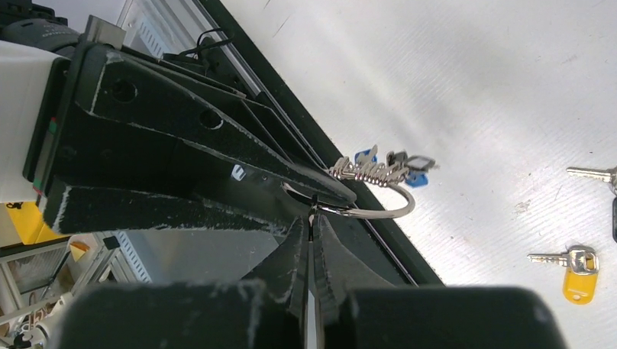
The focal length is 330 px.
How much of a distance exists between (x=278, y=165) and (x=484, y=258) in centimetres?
28.9

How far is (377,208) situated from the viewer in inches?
15.79

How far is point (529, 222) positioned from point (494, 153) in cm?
7.5

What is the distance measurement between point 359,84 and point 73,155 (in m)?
0.320

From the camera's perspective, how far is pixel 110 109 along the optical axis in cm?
11.6

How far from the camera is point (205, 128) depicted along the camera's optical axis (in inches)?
5.39

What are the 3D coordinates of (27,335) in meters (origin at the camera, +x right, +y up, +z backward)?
(-0.621, -0.356, -0.727)

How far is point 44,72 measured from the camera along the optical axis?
0.118 metres

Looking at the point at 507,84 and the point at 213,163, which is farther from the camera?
the point at 507,84

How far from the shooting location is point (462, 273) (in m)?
0.353

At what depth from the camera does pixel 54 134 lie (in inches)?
4.75

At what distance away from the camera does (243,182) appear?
0.175 m

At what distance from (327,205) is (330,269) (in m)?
0.090

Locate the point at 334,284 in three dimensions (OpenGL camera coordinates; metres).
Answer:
(0.006, -0.024, -0.072)

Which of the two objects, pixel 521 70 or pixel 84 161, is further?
pixel 521 70

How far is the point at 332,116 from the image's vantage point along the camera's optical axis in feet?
1.354

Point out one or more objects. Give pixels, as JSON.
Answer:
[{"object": "keyring", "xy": [387, 209]}]

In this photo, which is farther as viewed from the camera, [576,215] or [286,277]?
[576,215]
